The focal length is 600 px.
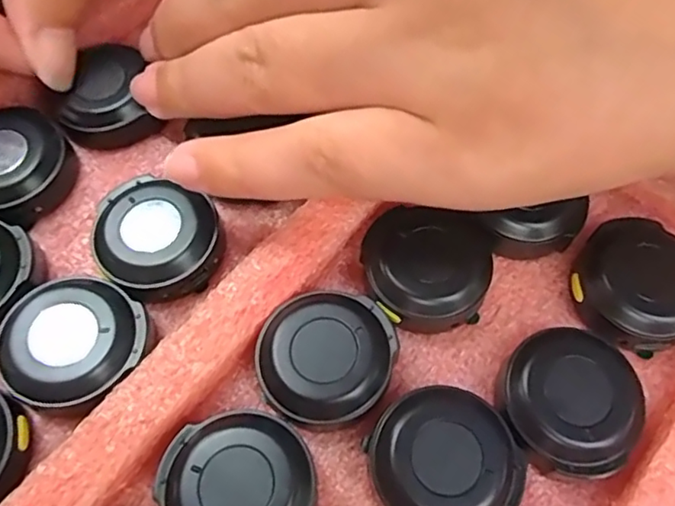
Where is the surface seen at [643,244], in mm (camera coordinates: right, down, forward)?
(72, -2, 138)

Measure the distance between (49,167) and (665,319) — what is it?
0.496 ft

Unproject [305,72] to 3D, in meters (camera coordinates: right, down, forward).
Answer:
(-0.006, -0.036, 0.119)

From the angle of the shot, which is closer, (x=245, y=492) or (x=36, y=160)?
(x=245, y=492)

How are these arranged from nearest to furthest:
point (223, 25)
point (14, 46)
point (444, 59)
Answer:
point (444, 59) → point (223, 25) → point (14, 46)

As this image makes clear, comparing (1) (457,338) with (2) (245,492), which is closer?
(2) (245,492)

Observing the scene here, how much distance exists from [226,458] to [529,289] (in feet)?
0.26

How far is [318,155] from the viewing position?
118 millimetres

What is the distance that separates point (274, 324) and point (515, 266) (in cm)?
6.2

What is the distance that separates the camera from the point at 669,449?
0.12 m

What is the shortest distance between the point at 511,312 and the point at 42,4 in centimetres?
13.5

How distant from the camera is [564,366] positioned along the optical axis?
126mm

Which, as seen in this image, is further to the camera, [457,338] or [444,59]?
[457,338]

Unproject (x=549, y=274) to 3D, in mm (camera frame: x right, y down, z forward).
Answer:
(53, 5, 148)

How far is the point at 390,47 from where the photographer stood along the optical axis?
11.0 centimetres

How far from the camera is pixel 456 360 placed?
13.8 cm

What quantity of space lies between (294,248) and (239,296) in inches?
0.67

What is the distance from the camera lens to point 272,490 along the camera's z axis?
0.12 metres

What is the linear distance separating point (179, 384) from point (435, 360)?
0.06m

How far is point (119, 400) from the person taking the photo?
4.94 inches

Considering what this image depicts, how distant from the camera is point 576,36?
104 millimetres

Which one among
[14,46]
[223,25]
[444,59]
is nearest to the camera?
[444,59]

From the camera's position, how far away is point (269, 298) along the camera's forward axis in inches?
5.38
